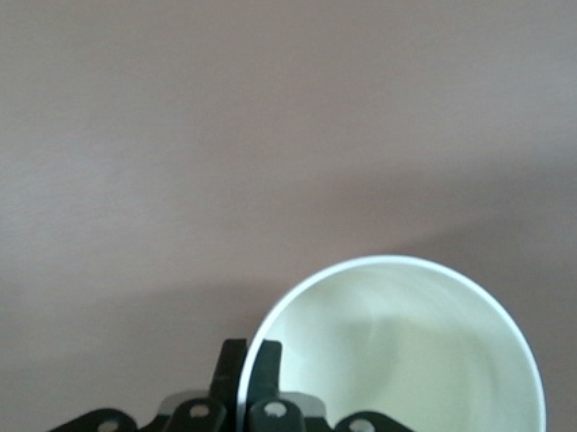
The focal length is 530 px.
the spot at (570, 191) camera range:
25.7 cm
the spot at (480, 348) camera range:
16.4 cm
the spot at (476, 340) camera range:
16.5 cm
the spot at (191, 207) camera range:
25.2 cm
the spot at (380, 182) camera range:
25.4 cm
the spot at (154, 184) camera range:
25.1 cm
